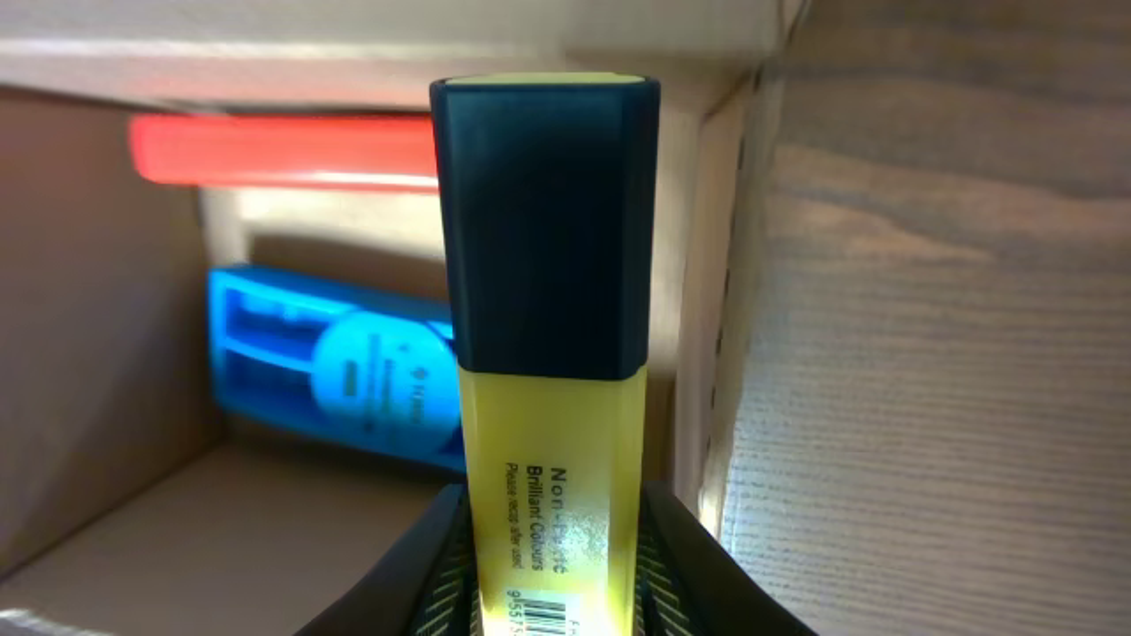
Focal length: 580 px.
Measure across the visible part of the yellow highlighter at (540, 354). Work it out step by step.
Real size: about 2.3 cm
Endpoints: (456, 354), (645, 354)
Apparent size = 645 - 456 = 189 px
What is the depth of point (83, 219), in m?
0.171
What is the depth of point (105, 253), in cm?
17.8
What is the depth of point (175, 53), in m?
0.102
